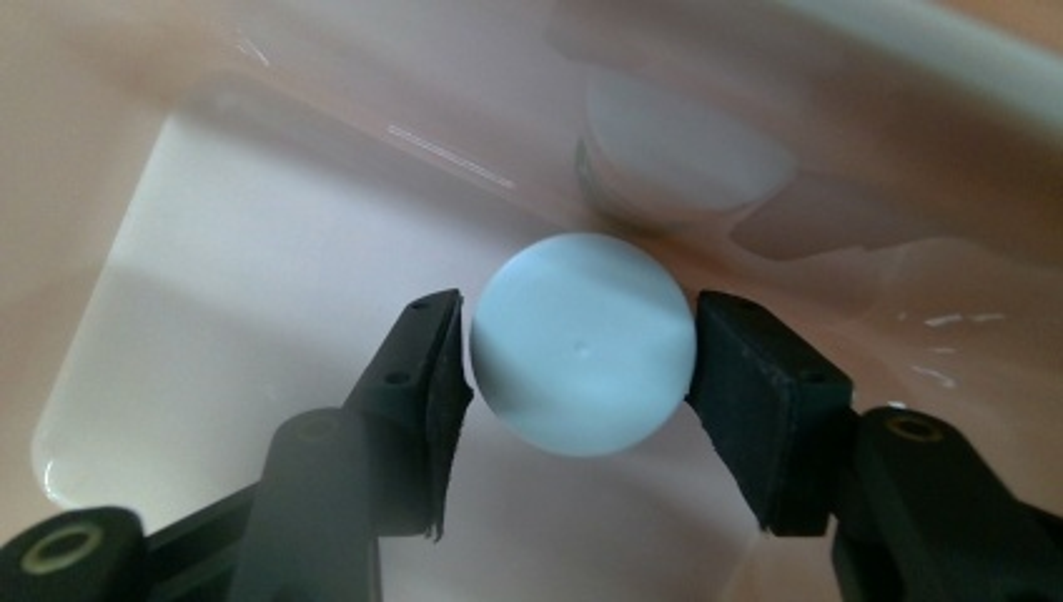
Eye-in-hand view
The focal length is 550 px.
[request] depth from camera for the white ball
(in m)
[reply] approximately 0.080 meters
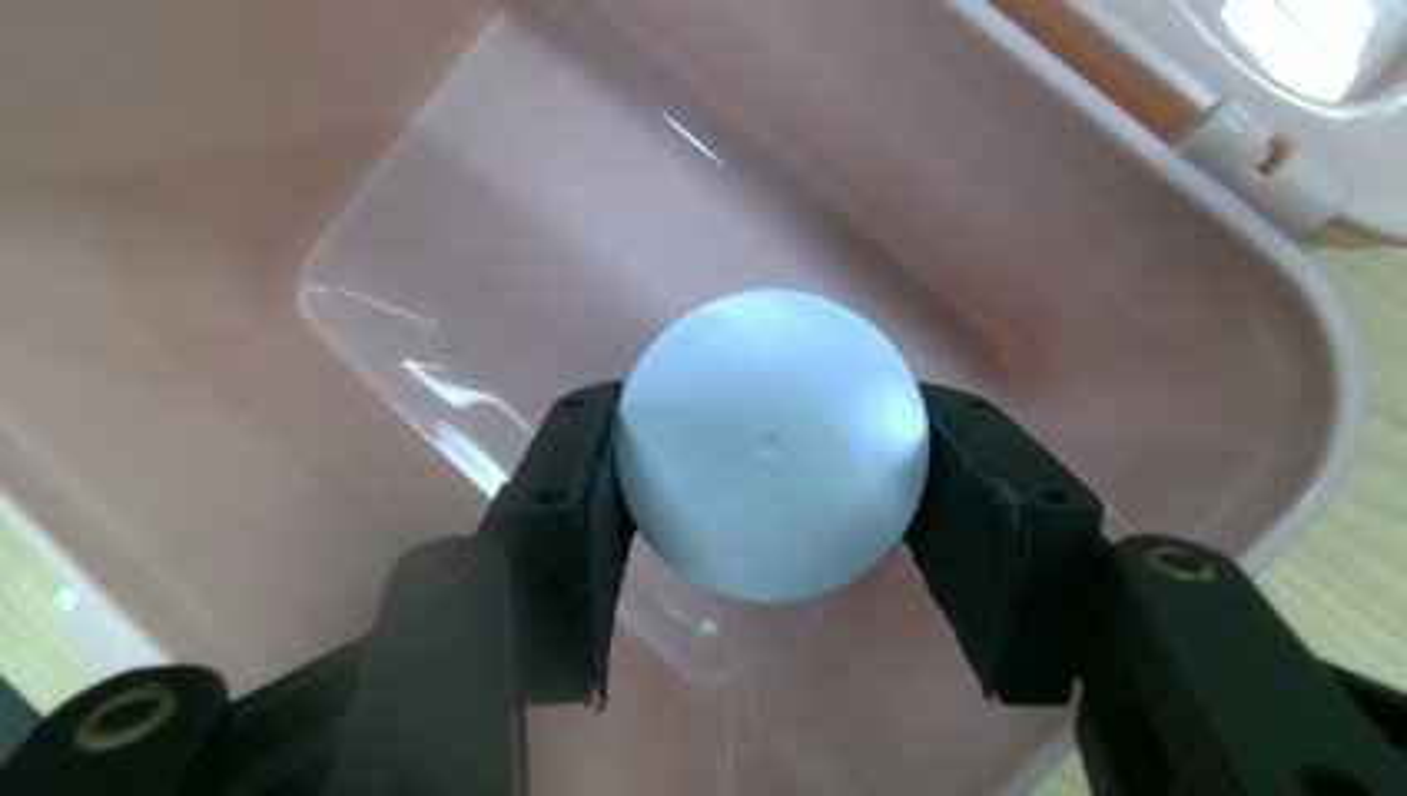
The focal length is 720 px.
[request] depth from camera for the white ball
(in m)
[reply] approximately 0.083 meters
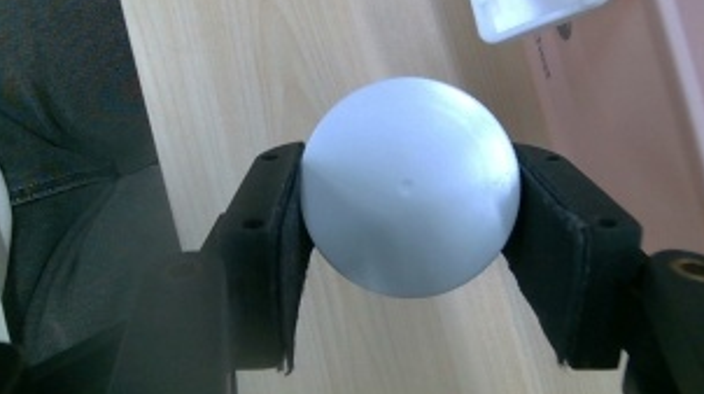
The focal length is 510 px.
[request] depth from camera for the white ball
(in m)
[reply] approximately 0.082 meters
